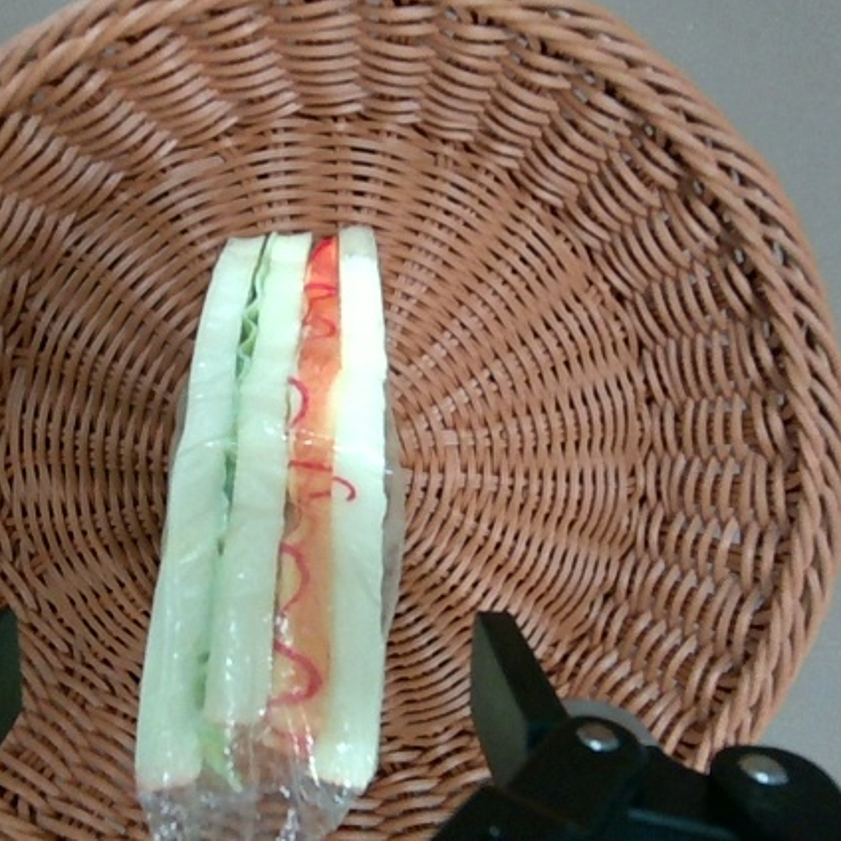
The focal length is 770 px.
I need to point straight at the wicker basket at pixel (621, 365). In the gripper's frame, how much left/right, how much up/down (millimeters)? 116 mm right, then 40 mm up.
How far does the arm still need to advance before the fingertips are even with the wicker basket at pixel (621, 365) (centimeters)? Roughly 9.7 cm.
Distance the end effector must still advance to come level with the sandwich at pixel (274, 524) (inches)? Roughly 0.4 in.
